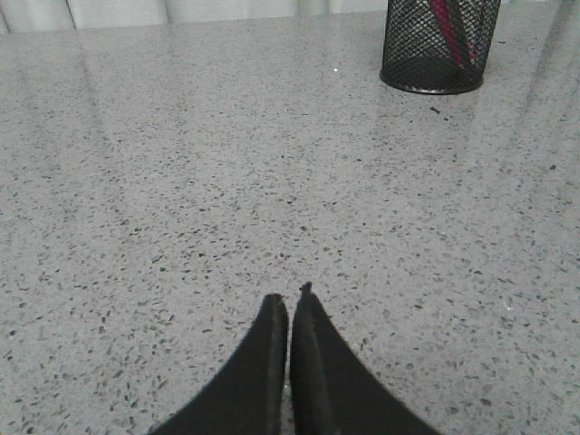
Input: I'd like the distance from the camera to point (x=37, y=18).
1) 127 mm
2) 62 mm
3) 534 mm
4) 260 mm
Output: 3
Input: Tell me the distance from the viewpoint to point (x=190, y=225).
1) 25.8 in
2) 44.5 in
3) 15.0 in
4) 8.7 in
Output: 4
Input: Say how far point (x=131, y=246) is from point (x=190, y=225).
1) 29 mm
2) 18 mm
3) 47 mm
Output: 1
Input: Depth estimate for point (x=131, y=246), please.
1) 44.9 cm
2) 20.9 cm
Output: 2
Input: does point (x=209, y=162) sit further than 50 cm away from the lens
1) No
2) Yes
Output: 1
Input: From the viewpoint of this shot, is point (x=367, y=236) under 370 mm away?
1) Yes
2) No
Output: 1
